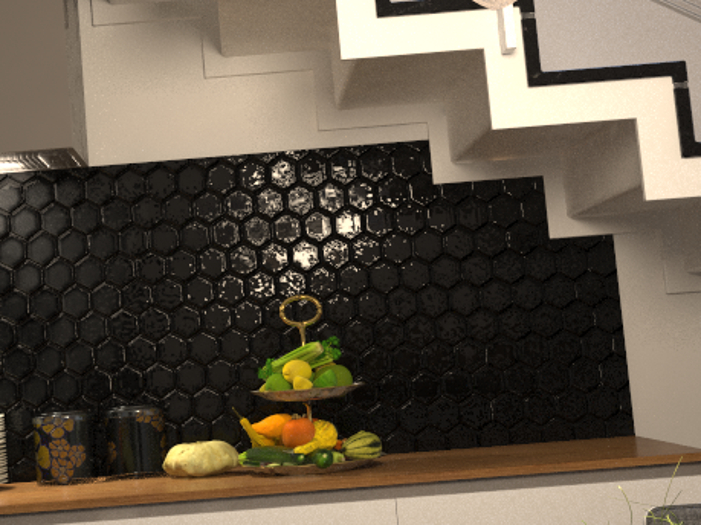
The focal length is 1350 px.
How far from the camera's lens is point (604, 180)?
329 cm

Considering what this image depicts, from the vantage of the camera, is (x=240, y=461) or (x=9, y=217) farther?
(x=9, y=217)

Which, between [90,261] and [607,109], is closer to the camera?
[607,109]

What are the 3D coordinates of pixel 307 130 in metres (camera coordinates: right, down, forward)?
(-0.12, -0.36, 3.66)

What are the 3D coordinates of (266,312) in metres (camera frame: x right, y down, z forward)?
(-0.22, 0.13, 3.60)

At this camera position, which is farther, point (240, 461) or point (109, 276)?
point (109, 276)

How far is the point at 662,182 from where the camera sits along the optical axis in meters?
2.81

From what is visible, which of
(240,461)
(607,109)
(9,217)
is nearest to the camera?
(607,109)

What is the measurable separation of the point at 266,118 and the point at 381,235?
0.44m

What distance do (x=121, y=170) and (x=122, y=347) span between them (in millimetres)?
476

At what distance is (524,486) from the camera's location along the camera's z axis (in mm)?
3049

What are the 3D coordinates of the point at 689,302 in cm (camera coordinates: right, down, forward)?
(89, 10, 371)

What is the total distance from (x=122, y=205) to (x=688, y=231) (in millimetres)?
1488

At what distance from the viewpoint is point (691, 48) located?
148 inches

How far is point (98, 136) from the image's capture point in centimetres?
362

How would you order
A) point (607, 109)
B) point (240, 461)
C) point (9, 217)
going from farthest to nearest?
point (9, 217), point (240, 461), point (607, 109)

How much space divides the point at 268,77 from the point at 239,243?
1.52 feet

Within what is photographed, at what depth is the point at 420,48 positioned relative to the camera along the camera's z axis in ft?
9.15

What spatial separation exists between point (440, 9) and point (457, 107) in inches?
27.8

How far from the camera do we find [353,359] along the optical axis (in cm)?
361

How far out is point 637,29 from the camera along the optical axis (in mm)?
3753

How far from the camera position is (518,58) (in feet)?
9.20

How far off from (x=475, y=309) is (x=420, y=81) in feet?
2.16
